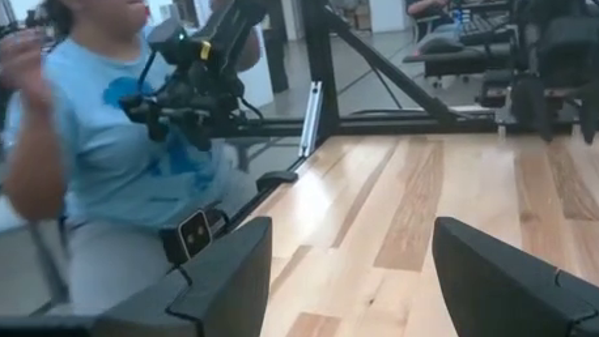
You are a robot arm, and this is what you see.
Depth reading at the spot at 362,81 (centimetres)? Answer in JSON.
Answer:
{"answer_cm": 78.9}
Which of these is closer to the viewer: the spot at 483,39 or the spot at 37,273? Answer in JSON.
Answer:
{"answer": "spot at 483,39"}
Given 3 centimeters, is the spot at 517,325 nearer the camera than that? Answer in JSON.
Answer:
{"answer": false}
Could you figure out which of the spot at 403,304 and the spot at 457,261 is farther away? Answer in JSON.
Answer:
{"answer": "spot at 403,304"}
